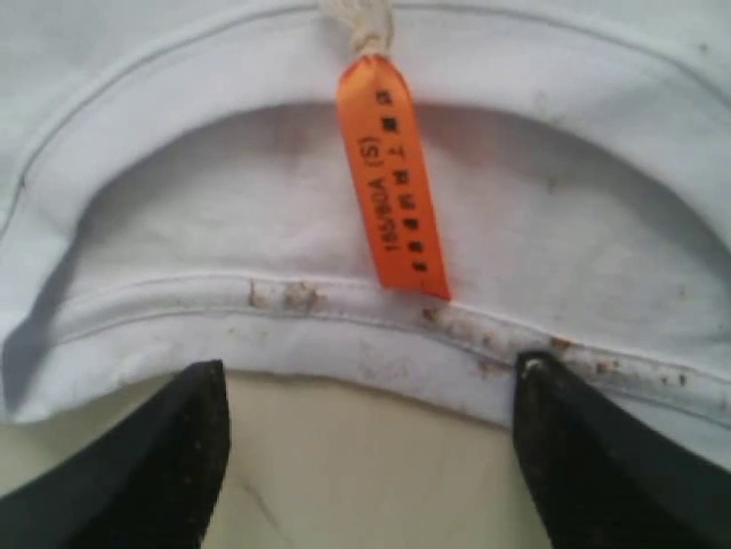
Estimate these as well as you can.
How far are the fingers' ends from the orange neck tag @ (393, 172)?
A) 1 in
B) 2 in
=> B) 2 in
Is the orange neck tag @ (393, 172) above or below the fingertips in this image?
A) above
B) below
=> A) above
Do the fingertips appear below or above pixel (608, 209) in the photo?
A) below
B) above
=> A) below
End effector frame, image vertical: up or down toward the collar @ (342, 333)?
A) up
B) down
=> A) up
